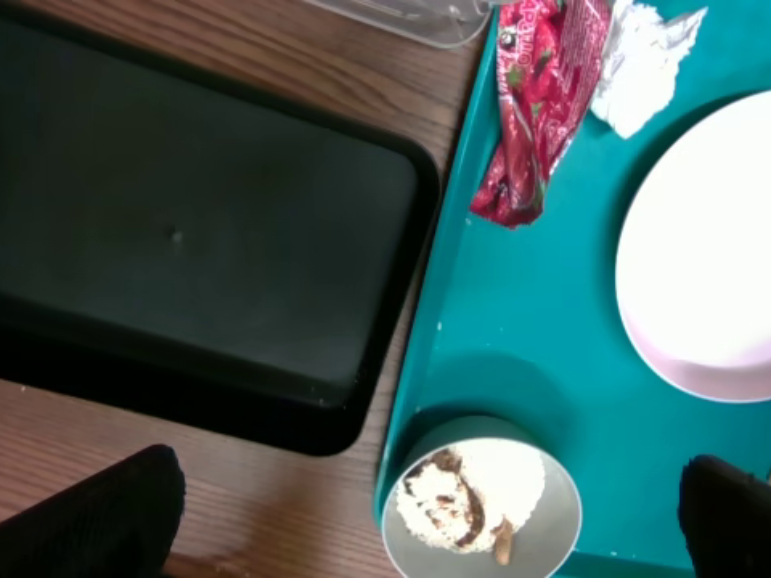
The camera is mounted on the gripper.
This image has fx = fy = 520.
Where do I need to move, side to side and up and down, to be pointing at the white tissue seen at (648, 45)? Answer in metres. Answer: 0.104 meters right; 0.068 meters up.
Tell me the along-axis distance from the gripper's tips to the black tray seen at (180, 222). Answer in metres. Answer: 0.211 meters.
Looking at this frame, should the TCP go left to align with the black tray seen at (180, 222)? Answer: Yes.
Work out how far the white tissue seen at (648, 45) is from the camera's viewpoint. Answer in metres. Answer: 0.251 meters.
